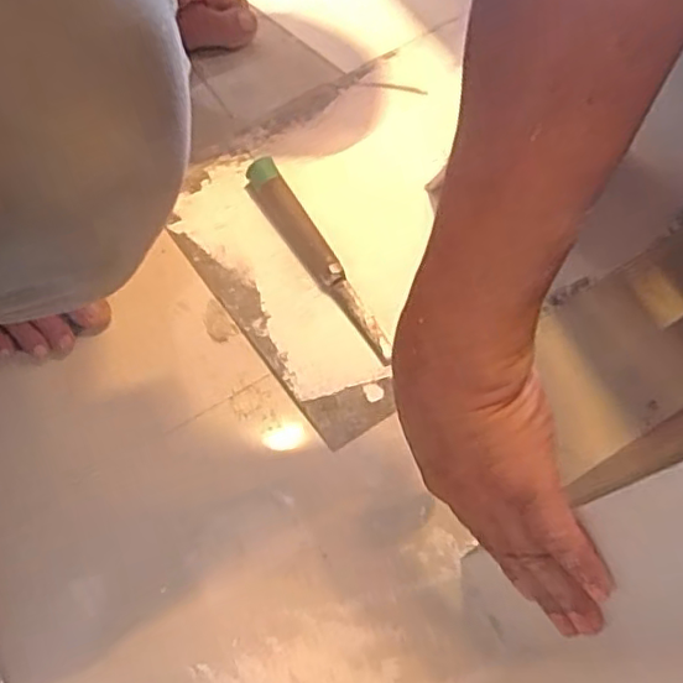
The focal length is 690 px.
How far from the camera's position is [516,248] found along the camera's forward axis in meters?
0.301

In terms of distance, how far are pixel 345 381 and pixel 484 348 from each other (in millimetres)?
234

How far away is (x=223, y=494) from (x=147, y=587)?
0.287 ft

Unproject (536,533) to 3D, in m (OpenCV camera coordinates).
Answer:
(0.095, 0.100, 0.359)

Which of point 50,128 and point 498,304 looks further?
point 498,304

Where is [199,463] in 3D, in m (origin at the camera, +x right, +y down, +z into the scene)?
(-0.109, 0.095, 0.508)

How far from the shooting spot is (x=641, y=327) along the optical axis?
2.072 feet

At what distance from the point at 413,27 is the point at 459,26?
0.141ft

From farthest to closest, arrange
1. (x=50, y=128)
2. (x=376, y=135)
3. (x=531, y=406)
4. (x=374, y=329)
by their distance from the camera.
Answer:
(x=376, y=135) → (x=374, y=329) → (x=531, y=406) → (x=50, y=128)

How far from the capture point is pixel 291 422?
0.533 m

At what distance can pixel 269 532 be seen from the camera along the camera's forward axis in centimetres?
49.2

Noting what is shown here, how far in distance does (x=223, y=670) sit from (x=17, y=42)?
395mm

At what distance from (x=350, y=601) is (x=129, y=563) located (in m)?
0.161

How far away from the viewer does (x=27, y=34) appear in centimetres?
19.3

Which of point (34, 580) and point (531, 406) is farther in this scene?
point (34, 580)

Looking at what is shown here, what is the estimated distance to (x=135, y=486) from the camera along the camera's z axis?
1.604 ft

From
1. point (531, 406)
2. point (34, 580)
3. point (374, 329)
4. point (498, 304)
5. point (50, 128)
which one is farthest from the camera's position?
point (374, 329)

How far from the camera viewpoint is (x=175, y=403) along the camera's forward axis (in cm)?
53.0

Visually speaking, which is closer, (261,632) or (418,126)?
(261,632)

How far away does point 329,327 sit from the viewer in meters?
0.573

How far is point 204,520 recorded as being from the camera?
48.8cm

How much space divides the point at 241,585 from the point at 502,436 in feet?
0.752

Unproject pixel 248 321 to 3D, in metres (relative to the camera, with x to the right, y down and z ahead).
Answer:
(-0.079, -0.012, 0.564)
